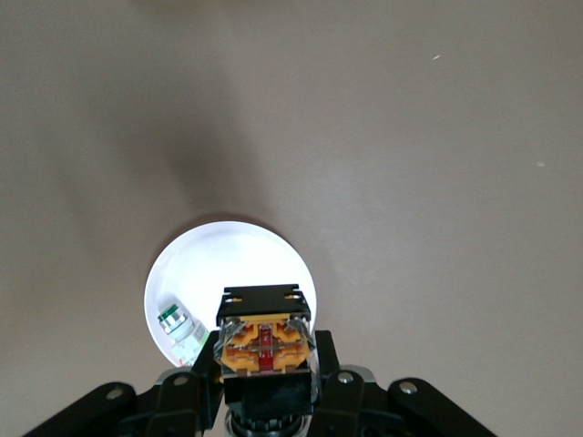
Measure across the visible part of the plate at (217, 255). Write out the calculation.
Real span: about 17.7 cm
Edge pixels: (145, 307), (305, 264)
Span in the image = sqrt((305 - 145)^2 + (307 - 264)^2) = 166 px
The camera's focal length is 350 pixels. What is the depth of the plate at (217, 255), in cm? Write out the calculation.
Depth = focal length * real span / span in the image = 350 * 17.7 / 166 = 37.3 cm
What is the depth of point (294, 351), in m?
0.126
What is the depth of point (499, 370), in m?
0.416
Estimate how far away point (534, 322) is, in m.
0.409
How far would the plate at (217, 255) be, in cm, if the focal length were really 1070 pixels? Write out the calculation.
Depth = focal length * real span / span in the image = 1070 * 17.7 / 166 = 114.1 cm
